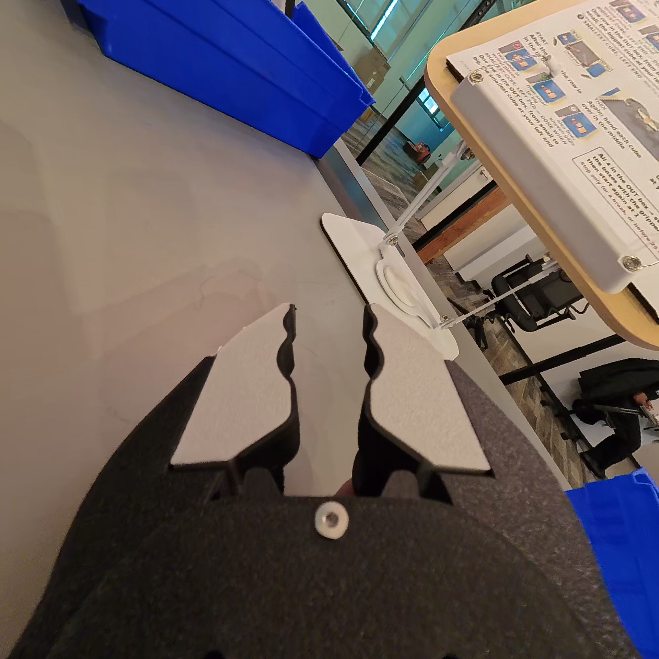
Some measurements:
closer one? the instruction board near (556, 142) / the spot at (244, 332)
The spot at (244, 332).
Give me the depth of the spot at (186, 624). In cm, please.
3.8 centimeters.
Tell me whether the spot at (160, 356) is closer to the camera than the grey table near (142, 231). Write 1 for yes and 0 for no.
1
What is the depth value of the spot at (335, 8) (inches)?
162.0 inches.
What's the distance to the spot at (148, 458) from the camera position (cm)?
6.2 centimeters.
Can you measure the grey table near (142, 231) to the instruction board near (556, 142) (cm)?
32.7 centimeters.
